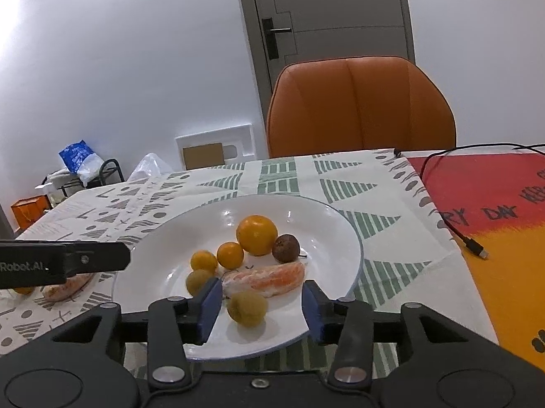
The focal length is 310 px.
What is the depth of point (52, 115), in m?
1.789
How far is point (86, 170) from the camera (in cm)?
172.7
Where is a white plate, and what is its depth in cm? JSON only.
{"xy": [155, 275], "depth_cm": 27.2}
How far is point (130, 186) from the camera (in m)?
0.562
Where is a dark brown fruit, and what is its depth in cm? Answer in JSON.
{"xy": [287, 247], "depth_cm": 26.6}
